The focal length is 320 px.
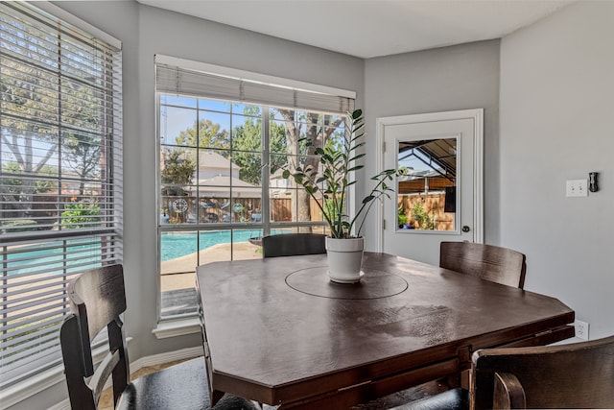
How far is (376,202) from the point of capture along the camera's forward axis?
121 inches

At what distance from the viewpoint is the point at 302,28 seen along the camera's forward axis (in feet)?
8.38

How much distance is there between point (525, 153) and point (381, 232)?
4.38 feet

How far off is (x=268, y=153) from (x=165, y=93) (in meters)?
0.90

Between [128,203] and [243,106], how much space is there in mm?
1167

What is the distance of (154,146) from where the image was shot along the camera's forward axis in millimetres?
2301

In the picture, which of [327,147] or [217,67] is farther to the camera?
[217,67]

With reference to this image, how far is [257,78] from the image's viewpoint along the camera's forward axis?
2.63 m

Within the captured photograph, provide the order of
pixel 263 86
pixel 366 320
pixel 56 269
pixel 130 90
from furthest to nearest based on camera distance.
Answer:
pixel 263 86 > pixel 130 90 > pixel 56 269 > pixel 366 320

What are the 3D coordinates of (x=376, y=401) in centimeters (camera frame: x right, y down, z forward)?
(30, 86, 141)

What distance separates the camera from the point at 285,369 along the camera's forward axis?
2.10 ft

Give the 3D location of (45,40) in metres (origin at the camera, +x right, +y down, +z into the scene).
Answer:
(-1.35, -0.85, 1.67)

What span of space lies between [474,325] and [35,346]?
1.98 m

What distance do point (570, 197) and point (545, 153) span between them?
0.37 m

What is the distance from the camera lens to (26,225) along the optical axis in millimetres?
1593

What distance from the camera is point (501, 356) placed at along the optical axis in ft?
1.59

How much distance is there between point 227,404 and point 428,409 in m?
0.61

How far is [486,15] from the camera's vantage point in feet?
7.77

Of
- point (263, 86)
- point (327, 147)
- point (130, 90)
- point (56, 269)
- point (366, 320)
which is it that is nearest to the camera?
point (366, 320)

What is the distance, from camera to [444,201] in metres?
2.94

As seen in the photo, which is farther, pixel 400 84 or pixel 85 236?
pixel 400 84

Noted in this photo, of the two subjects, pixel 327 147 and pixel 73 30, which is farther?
pixel 73 30

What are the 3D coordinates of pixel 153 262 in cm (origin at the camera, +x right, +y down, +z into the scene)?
(-110, 42, 233)
